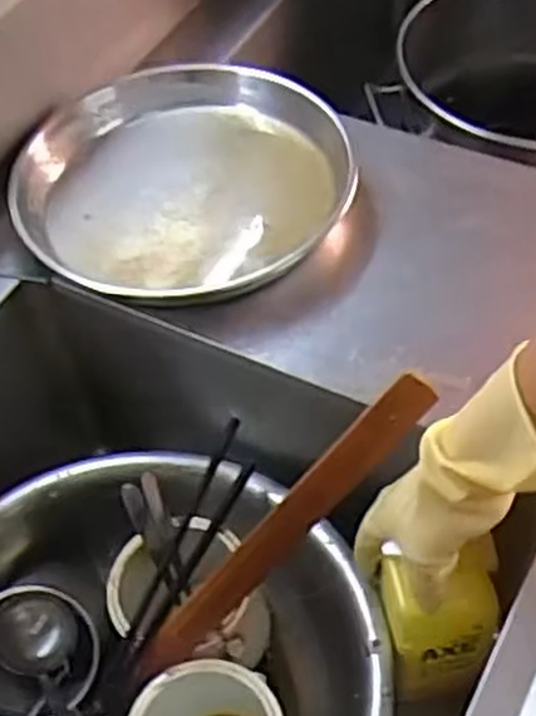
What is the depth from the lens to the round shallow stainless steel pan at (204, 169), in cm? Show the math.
Edges: (8, 182), (359, 182)
Physical size across the view ≈ 32.3 cm
Size in pixels = 359 − 8 = 351 px
Focal length ≈ 880 px
Distance from the camera = focal length × physical size ÷ size in pixels = 880 × 32.3 ÷ 351 = 81.0 cm
